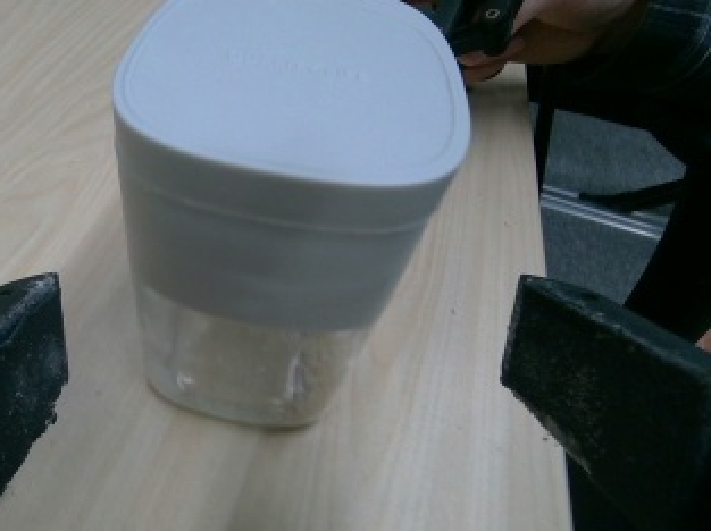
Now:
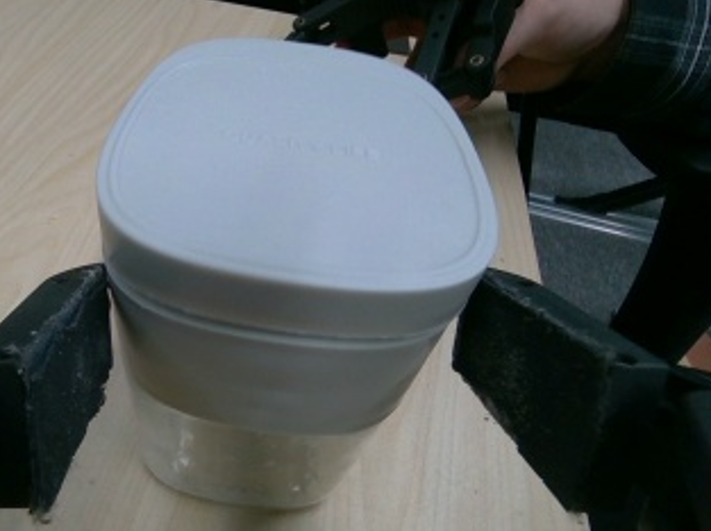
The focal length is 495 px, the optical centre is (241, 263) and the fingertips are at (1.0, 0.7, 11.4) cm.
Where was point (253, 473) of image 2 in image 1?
[245, 380]
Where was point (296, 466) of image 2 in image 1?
[286, 373]
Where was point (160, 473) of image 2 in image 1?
[161, 386]
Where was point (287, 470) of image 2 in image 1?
[277, 379]
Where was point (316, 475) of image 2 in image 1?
[305, 387]
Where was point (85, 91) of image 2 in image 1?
[111, 48]
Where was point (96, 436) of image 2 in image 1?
[104, 354]
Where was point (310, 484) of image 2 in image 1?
[299, 398]
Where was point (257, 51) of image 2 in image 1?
out of view
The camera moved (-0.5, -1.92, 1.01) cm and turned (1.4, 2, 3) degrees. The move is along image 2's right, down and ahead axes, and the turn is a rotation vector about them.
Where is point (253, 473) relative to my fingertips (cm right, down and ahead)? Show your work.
Same point in image 1: (245, 380)
Lens distortion: small
Without the rotation = (245, 380) rotated by (-1.4, -2, -3) degrees = (234, 393)
Shift in y = 393 − 473 = -80 px
Pixels from centre = 393 − 263 = 130 px
Depth = (focal length × move down − pixels from centre × move ahead) / shift = (495 × (-1.92) − 130 × 1.01) / (-80) = (-950.4 − 131.3) / (-80) = -1081.7 / (-80) = 13.5 cm
Right of the camera = (x − centre x) × depth / focal length = (253 − 241) × 13.5 / 495 = 0.3 cm
Down from the camera = (y − centre y) × depth / focal length = (473 − 263) × 13.5 / 495 = 5.7 cm
From the fingertips = (right, down, depth) − fingertips = (0.3, 5.7, 13.5) − (1.0, 0.7, 11.4) = (-0.7, 5.0, 2.1) cm
Between the fingers? no
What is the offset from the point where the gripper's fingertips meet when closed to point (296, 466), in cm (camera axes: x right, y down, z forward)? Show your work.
Same point in image 1: (286, 373)
Lens distortion: small
Without the rotation = (286, 373) rotated by (-1.4, -2, -3) degrees = (275, 383)
Shift in y = 383 − 466 = -83 px
Pixels from centre = 383 − 263 = 120 px
Depth = (focal length × move down − pixels from centre × move ahead) / shift = (495 × (-1.92) − 120 × 1.01) / (-83) = (-950.4 − 121.2) / (-83) = -1071.6 / (-83) = 12.9 cm
Right of the camera = (x − centre x) × depth / focal length = (296 − 241) × 12.9 / 495 = 1.4 cm
Down from the camera = (y − centre y) × depth / focal length = (466 − 263) × 12.9 / 495 = 5.3 cm
From the fingertips = (right, down, depth) − fingertips = (1.4, 5.3, 12.9) − (1.0, 0.7, 11.4) = (0.4, 4.6, 1.5) cm
Between the fingers? no
